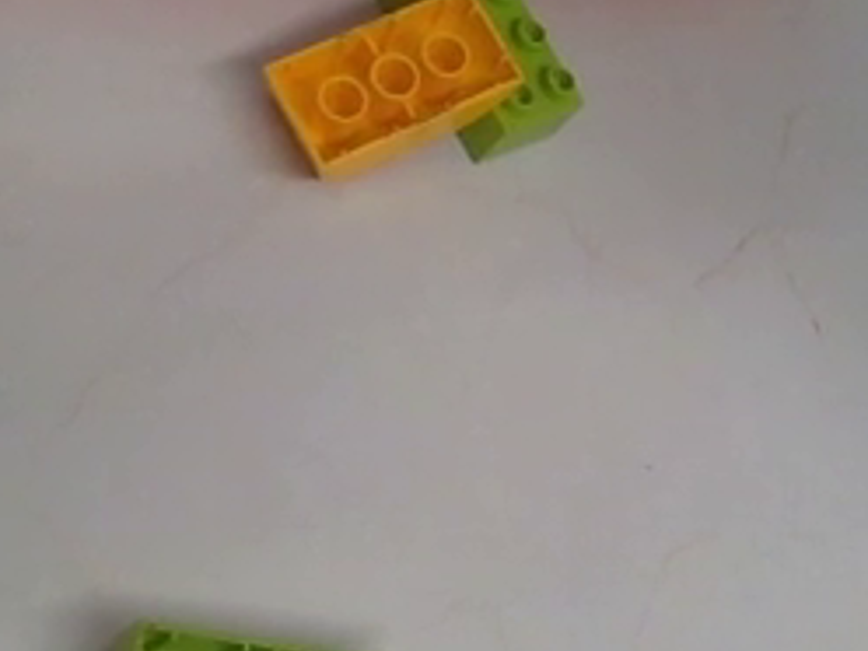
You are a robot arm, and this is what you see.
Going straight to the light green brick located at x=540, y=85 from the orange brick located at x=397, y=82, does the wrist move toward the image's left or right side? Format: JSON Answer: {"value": "right"}
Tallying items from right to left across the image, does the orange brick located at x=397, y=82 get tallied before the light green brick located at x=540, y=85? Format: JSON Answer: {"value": "no"}
